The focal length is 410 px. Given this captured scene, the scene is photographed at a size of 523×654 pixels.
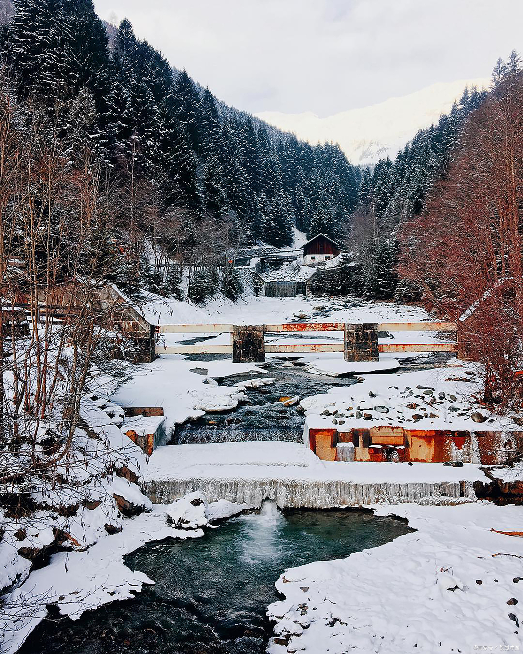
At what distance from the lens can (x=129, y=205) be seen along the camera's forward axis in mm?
24797

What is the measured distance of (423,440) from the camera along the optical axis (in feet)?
22.8

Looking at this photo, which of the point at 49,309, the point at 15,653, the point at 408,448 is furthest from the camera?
the point at 408,448

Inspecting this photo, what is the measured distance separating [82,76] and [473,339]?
34.6 m

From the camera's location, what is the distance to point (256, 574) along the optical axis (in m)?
4.83

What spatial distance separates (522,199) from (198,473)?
17.4m

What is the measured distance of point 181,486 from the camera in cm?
635

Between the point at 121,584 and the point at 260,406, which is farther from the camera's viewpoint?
the point at 260,406

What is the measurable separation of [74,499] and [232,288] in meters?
30.0

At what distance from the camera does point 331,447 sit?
278 inches

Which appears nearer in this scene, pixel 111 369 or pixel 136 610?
pixel 136 610

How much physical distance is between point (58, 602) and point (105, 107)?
3583cm

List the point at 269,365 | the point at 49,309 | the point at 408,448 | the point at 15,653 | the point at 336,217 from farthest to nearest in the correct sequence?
1. the point at 336,217
2. the point at 269,365
3. the point at 408,448
4. the point at 49,309
5. the point at 15,653

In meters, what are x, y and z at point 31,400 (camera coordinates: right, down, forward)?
(-3.88, 1.24, 6.84)

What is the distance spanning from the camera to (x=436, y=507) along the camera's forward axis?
19.9ft

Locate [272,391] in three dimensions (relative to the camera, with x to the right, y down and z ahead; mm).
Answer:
(265, 1593, 10031)

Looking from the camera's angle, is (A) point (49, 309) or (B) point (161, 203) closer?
(A) point (49, 309)

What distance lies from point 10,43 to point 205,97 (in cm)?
3371

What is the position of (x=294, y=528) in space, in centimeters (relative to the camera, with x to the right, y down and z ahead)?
(46, 286, 575)

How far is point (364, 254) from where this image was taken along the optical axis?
43.1 meters

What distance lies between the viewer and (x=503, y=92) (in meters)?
18.7

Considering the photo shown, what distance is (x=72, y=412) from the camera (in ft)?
19.4

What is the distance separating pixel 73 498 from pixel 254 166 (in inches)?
2468
